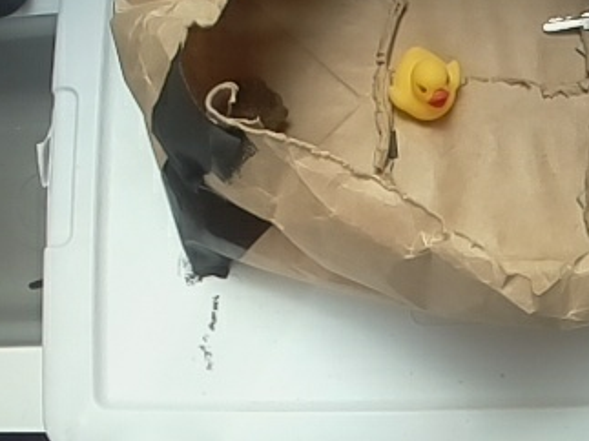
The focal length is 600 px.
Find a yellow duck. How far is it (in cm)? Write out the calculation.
Location: (423, 90)
Edge pixels: (396, 74), (454, 97)
Size in the image = √((454 − 396)² + (97 − 74)²) = 62 px
True size ≈ 3.0 cm
Depth = focal length × true size / size in the image = 600 × 3.0 / 62 = 29.0 cm
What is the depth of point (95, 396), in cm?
29.6
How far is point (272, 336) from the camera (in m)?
0.296
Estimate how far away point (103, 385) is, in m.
0.297
